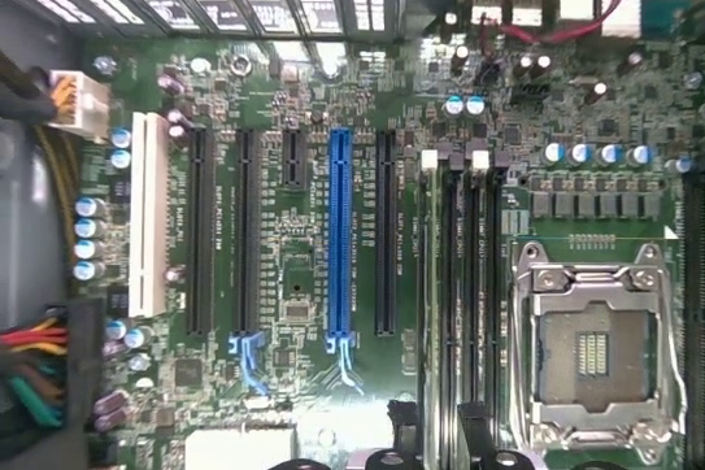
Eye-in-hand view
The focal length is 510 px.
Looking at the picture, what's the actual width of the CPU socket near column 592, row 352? Roughly 7.8 centimeters.
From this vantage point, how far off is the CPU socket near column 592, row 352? 23.4 centimeters from the camera.
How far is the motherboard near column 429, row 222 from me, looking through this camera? That's 23.3 centimeters.
